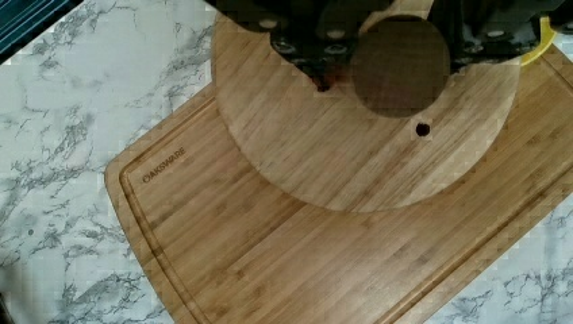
**Question:** Range to the point at (156, 56)? I need it in m. Digits only.
**Answer:** 0.467

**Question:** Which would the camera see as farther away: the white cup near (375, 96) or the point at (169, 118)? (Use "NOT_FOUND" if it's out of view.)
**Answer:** NOT_FOUND

**Question:** What distance separates the point at (123, 159) from the camera? I need it in m. Digits only.
**Answer:** 0.413

**Question:** Tell me the distance from the camera to the board near (270, 257). I need it in m. Digits only. (Use "NOT_FOUND" if it's out of view.)
**Answer:** 0.370

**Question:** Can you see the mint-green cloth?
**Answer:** no

